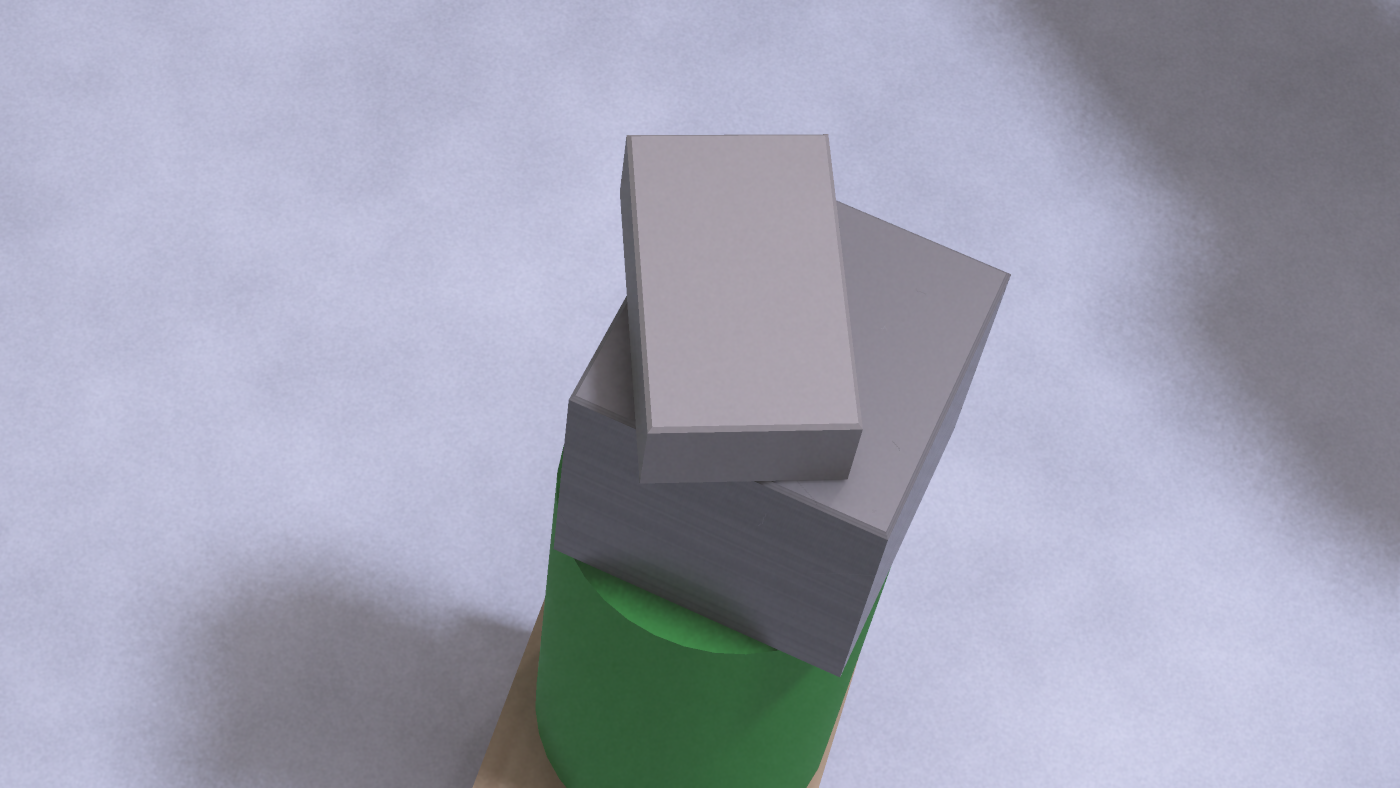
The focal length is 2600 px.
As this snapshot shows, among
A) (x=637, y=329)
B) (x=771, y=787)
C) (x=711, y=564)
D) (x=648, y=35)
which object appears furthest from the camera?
(x=648, y=35)

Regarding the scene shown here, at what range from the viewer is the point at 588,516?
32.7cm

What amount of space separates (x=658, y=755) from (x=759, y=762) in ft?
0.049

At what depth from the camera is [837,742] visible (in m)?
0.461

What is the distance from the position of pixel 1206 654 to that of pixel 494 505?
13.3cm

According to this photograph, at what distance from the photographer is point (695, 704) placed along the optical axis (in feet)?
1.145

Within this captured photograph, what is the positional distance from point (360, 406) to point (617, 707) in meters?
0.142

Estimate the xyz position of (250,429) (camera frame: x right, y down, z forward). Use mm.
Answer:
(-83, 7, 481)

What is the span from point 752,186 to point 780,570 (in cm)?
4.7

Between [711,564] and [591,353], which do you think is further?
[591,353]

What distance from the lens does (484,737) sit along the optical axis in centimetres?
45.5

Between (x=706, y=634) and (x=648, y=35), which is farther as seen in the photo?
(x=648, y=35)

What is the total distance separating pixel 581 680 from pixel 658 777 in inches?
0.84

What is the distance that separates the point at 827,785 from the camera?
1.499 ft

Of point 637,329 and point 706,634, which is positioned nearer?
point 637,329

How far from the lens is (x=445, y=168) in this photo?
20.22 inches

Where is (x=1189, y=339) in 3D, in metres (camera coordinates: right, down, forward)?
(0.096, -0.011, 0.510)

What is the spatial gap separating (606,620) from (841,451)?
0.058 m

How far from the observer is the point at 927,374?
0.310 metres

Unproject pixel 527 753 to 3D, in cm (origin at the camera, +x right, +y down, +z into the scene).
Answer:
(-2.7, 5.5, 40.1)

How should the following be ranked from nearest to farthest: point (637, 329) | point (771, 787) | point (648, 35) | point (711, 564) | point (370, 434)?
point (637, 329) → point (711, 564) → point (771, 787) → point (370, 434) → point (648, 35)

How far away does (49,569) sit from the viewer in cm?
46.3

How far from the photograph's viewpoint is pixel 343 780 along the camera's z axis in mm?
449
